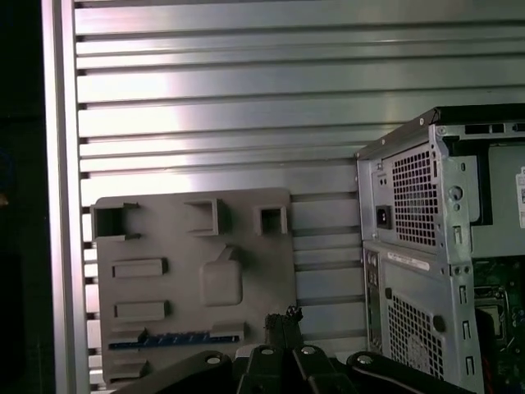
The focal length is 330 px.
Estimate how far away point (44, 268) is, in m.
1.151
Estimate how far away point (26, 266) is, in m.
1.150
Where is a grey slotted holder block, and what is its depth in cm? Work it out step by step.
Position in the image: (192, 262)
Endpoints: (100, 293), (295, 279)
Size in the image = sqrt((295 - 100)**2 + (293 - 279)**2) = 196 px
Real size ~ 21.7 cm
Distance = focal length * real size / size in the image = 330 * 21.7 / 196 = 36.5 cm
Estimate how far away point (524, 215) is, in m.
0.222
